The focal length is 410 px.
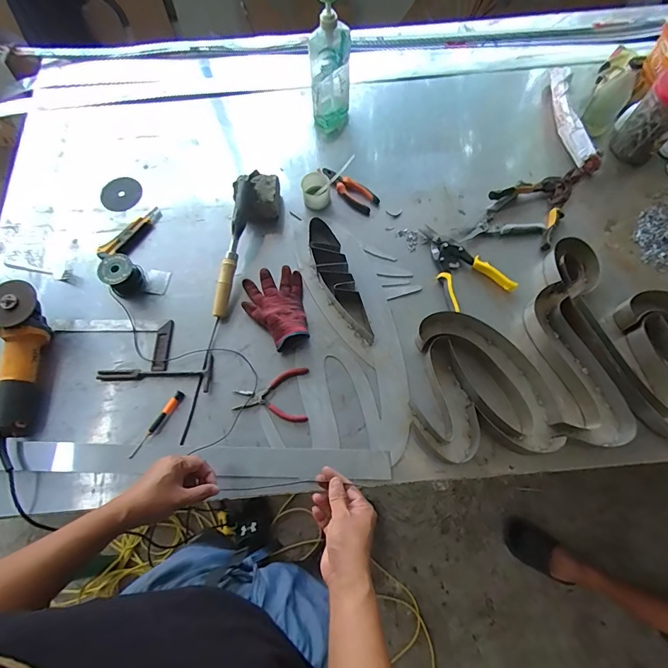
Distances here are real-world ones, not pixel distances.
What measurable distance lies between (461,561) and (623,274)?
1.01 metres

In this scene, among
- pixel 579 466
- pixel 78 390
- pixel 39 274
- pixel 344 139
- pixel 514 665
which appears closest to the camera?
pixel 579 466

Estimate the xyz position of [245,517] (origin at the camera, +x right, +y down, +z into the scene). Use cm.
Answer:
(-29.6, 61.8, 137.1)

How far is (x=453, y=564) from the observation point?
1335 mm

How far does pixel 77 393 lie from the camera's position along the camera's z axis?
2.684 feet

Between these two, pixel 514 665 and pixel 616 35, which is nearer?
pixel 616 35

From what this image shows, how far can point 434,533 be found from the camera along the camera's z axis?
1366mm

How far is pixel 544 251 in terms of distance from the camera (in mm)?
886

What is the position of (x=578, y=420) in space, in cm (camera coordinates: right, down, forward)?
(44.9, 15.9, 74.8)

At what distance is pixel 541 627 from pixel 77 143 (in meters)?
1.98

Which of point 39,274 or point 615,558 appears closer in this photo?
point 39,274

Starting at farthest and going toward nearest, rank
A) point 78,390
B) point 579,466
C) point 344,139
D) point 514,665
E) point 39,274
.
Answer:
point 514,665 > point 344,139 > point 39,274 > point 78,390 > point 579,466

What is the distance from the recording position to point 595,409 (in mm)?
756

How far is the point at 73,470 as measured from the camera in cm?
76.4

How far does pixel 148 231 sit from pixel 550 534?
1482mm

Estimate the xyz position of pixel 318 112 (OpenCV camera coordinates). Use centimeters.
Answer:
(-3.8, -55.5, 102.2)

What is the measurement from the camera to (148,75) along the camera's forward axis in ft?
3.79

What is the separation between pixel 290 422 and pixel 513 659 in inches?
45.82

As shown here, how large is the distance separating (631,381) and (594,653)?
1049 mm

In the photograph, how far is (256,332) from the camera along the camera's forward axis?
33.33 inches

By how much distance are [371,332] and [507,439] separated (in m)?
0.32

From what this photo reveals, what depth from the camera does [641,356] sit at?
805 millimetres

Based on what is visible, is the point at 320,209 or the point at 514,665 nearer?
the point at 320,209
